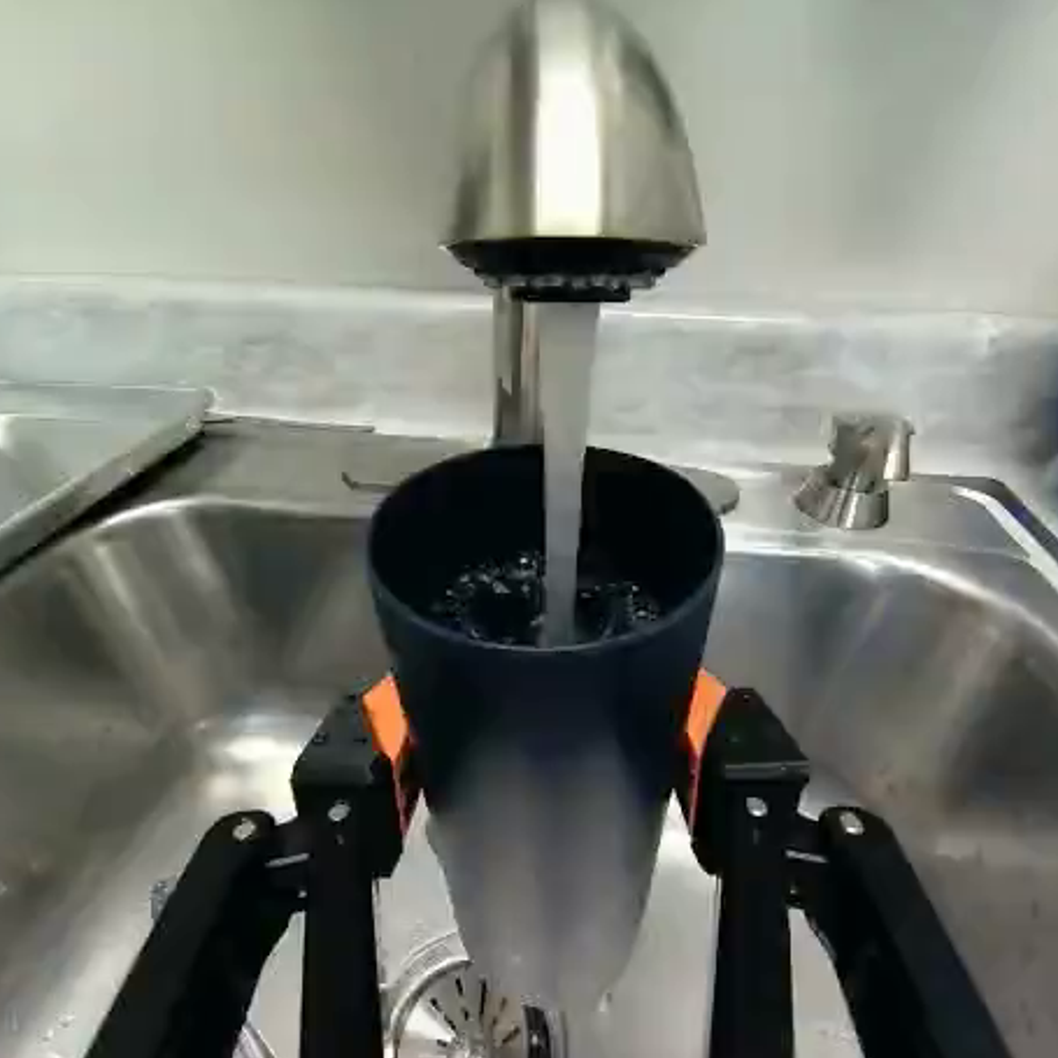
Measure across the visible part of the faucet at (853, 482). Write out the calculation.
Physical span ≈ 6.6 cm
Edges: (833, 523), (886, 415)
Span in pixels = √((886 − 833)² + (523 − 415)²) = 120 px
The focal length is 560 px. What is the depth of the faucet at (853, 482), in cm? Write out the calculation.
Depth = focal length × physical span / span in pixels = 560 × 6.6 / 120 = 30.8 cm
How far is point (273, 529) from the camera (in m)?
0.360
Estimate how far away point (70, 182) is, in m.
0.399
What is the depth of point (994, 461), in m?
0.389
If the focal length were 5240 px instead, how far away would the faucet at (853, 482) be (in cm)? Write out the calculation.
Depth = focal length × physical span / span in pixels = 5240 × 6.6 / 120 = 288.2 cm
